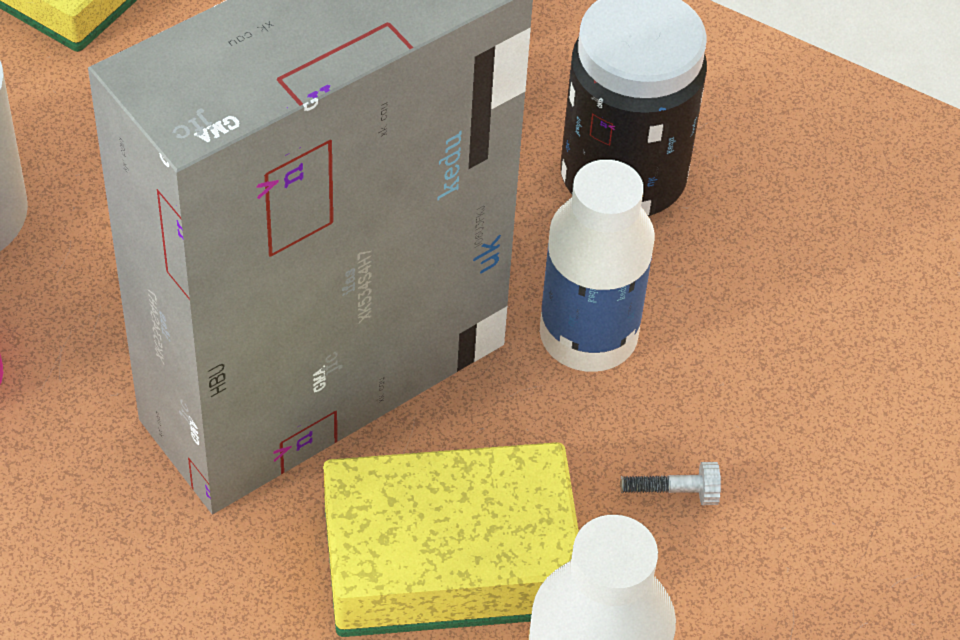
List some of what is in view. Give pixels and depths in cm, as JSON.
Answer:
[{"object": "jar", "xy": [636, 94], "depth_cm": 103.5}, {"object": "bolt", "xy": [679, 483], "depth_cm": 100.7}]

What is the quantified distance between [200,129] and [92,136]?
317 millimetres

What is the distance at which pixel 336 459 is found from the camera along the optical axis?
98.1cm

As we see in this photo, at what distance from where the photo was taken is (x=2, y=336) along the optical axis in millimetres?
1055

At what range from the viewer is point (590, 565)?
0.808m

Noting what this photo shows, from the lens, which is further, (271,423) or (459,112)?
(271,423)

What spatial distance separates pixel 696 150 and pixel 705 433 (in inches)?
6.62

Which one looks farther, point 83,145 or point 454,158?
point 83,145

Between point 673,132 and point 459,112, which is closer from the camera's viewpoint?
point 459,112

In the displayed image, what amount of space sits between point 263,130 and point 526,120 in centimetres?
33.4

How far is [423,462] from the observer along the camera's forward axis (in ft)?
3.216

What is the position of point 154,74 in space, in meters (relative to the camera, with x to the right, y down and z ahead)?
(-0.119, -0.090, 0.839)

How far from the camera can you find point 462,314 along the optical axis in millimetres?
1017

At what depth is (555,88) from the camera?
1.159 meters

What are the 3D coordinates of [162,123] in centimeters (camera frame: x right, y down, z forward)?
(-11.4, -7.1, 82.6)

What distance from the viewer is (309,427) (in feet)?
3.288

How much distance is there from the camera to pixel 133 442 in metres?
1.024

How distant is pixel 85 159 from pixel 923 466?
1.402ft
